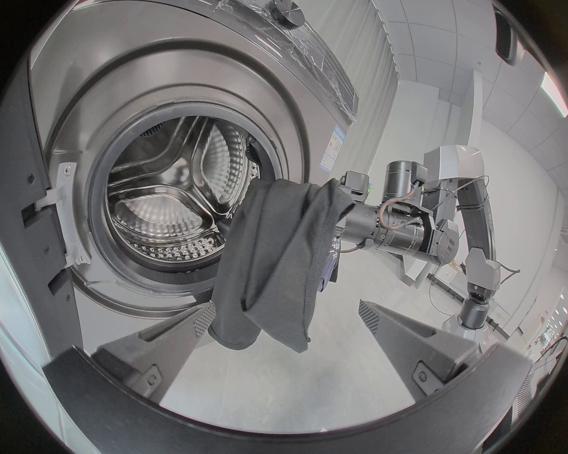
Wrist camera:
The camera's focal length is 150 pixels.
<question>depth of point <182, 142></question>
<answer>about 36.5 cm</answer>
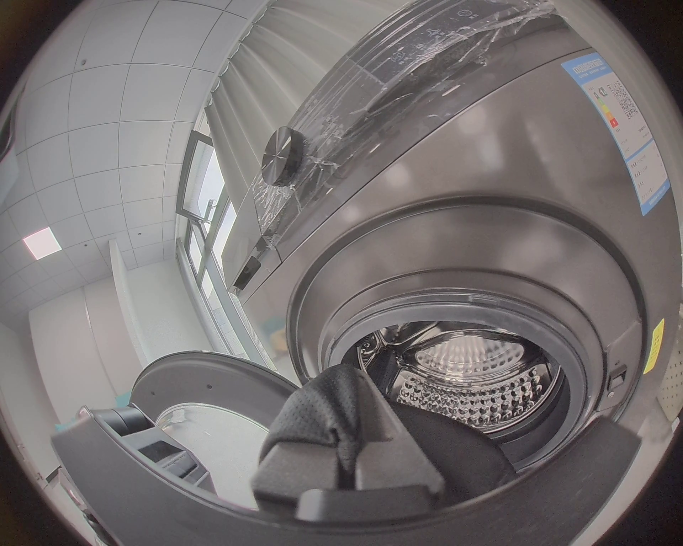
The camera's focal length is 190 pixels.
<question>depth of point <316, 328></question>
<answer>about 24.0 cm</answer>
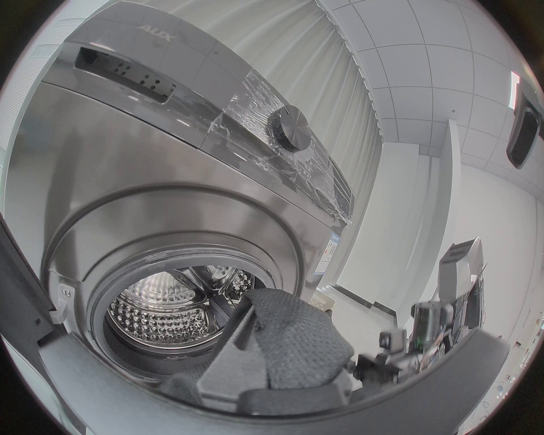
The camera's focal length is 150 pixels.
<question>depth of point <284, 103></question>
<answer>about 16.0 cm</answer>
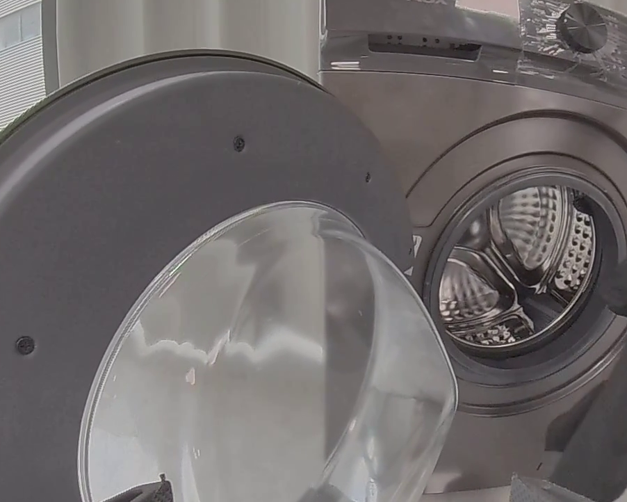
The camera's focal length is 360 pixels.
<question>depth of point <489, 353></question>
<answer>about 55.7 cm</answer>
